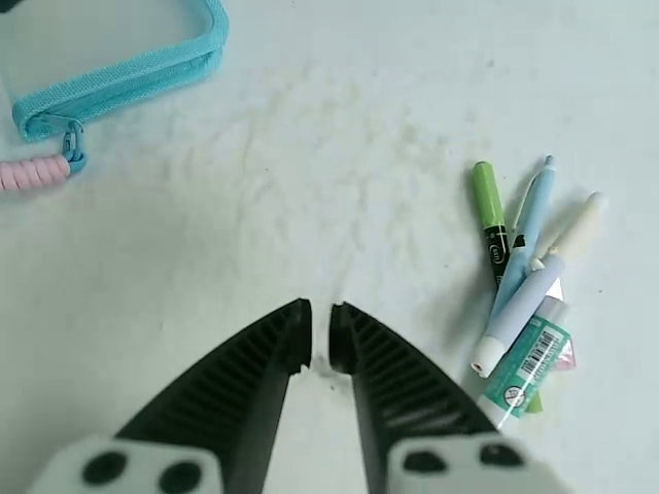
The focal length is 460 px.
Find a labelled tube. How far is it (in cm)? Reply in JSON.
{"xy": [525, 364], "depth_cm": 21.6}
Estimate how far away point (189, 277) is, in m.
0.239
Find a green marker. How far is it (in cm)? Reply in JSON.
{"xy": [486, 211], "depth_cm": 25.9}
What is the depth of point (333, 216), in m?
0.257
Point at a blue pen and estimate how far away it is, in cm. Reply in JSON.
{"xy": [527, 232], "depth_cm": 25.3}
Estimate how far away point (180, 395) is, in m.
0.094
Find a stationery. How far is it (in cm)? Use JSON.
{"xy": [520, 279], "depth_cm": 23.6}
